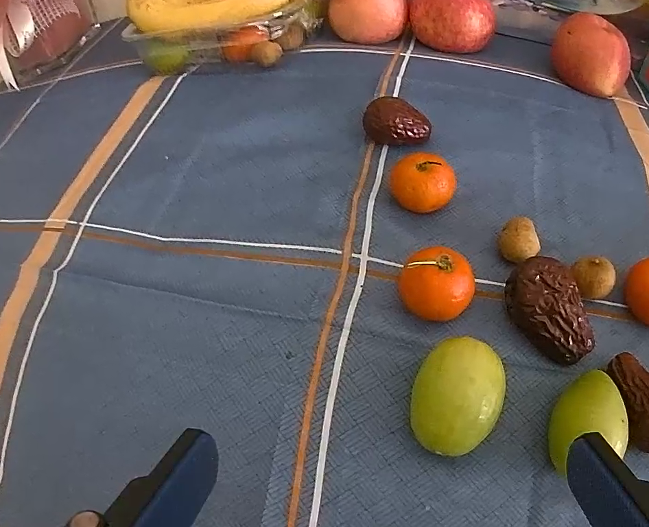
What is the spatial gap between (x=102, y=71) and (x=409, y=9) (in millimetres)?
337

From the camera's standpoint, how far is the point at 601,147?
0.252 meters

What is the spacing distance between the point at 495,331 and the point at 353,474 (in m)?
0.097

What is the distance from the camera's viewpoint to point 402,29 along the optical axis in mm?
337

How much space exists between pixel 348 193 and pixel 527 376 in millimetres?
143

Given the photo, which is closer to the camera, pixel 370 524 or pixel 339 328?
pixel 370 524

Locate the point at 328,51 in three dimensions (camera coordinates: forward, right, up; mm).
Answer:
(343, -2, 189)

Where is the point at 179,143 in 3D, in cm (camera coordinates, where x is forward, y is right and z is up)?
(29.5, -11.0, 9.0)

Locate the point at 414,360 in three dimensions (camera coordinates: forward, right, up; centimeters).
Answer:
(18.9, 4.2, -4.5)

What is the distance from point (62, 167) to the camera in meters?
0.308

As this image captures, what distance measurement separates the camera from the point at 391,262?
0.218 m

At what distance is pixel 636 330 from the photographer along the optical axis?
0.180m

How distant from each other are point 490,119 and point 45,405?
0.342 metres

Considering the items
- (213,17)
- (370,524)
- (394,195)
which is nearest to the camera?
(370,524)

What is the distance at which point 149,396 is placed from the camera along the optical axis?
19.3cm

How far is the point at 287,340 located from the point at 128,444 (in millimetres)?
98

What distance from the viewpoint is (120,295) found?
22.7 centimetres

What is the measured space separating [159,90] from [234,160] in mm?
147

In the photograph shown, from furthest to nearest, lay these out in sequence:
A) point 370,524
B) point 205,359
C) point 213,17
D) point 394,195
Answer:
point 213,17
point 394,195
point 205,359
point 370,524

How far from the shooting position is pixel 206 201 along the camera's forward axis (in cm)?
25.8

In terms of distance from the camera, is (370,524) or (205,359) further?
(205,359)

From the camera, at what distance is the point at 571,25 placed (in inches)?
10.55

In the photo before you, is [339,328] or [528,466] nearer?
[528,466]
